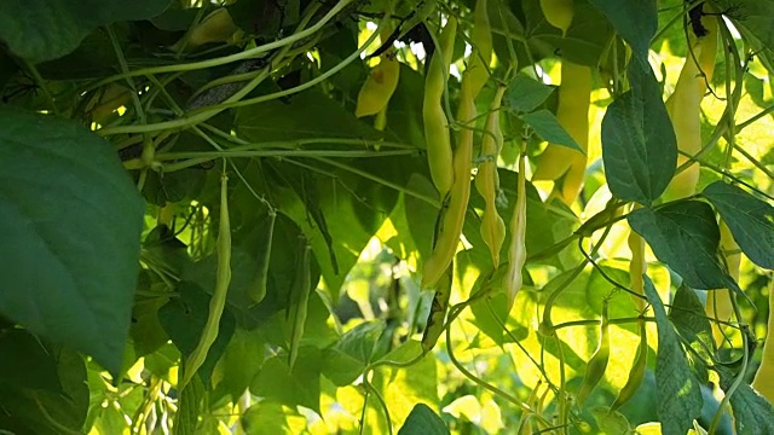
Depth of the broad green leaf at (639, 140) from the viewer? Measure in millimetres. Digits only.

1066

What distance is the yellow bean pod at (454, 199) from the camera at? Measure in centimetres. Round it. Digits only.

112

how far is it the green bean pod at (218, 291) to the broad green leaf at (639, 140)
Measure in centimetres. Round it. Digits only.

30

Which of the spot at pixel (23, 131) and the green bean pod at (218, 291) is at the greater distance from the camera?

green bean pod at (218, 291)

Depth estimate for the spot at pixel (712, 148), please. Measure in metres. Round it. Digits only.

1.39

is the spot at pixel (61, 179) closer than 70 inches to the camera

yes

